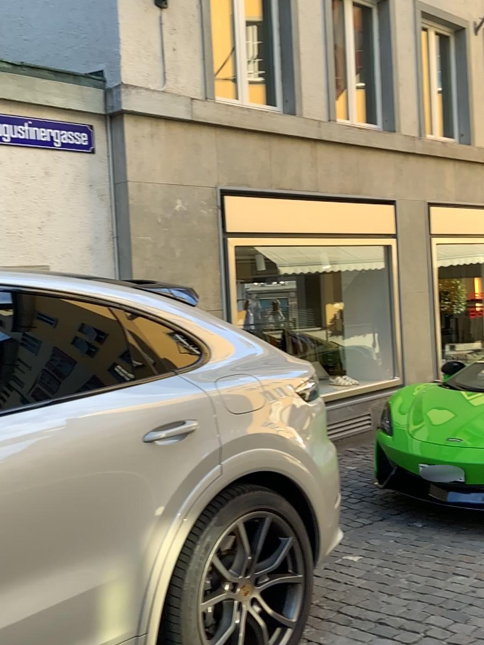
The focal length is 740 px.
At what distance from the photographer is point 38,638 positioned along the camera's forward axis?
7.00 feet

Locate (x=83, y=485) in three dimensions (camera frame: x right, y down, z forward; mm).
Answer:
(-482, 495, 2265)

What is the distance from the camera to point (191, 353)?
2868 millimetres

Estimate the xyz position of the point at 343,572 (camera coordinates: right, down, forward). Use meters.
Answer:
(0.53, 1.29, 3.93)

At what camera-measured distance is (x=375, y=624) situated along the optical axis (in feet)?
10.8

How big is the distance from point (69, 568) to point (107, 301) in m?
0.94

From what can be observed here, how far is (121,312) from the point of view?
9.03 ft

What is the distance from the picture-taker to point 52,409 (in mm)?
2256

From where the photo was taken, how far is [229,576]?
2.80 meters

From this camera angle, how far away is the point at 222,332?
9.99 ft

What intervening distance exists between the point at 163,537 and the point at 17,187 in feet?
10.4

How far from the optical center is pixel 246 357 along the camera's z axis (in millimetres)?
3017

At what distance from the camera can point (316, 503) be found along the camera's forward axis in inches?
121

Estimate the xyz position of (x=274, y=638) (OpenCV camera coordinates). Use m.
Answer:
(0.12, 1.20, 2.88)
